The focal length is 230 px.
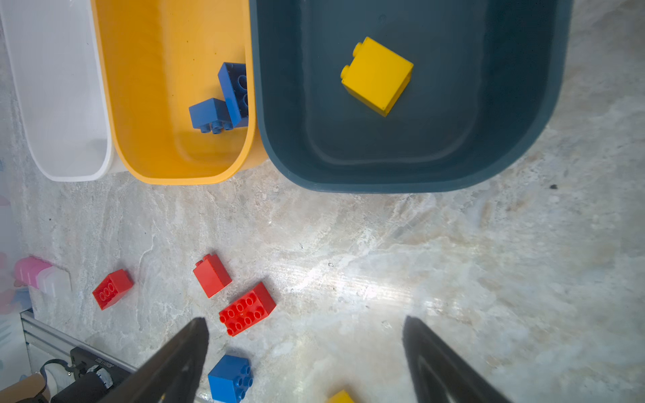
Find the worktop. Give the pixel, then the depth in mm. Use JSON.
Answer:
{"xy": [489, 261], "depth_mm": 182}

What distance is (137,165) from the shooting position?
22.2 centimetres

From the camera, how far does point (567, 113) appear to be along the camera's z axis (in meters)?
0.153

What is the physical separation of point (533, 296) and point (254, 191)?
257 mm

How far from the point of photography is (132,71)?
23.1 centimetres

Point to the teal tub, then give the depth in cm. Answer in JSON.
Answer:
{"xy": [265, 105], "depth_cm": 15.9}

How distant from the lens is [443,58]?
0.169 m

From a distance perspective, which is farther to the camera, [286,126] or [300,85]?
[300,85]

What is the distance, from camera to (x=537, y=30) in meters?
0.113

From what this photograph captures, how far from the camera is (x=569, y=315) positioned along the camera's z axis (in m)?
0.169

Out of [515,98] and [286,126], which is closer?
[515,98]

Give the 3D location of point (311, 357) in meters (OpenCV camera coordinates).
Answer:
(0.006, 0.166, 0.256)

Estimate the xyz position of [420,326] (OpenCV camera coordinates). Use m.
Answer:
(0.042, 0.043, 0.083)

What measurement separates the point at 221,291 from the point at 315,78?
0.842 feet

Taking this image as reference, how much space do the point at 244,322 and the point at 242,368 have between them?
6.8cm

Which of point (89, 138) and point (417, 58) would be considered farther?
point (89, 138)

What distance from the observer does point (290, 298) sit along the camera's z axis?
0.833 ft

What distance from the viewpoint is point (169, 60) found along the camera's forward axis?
25.6cm

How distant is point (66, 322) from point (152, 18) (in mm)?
560
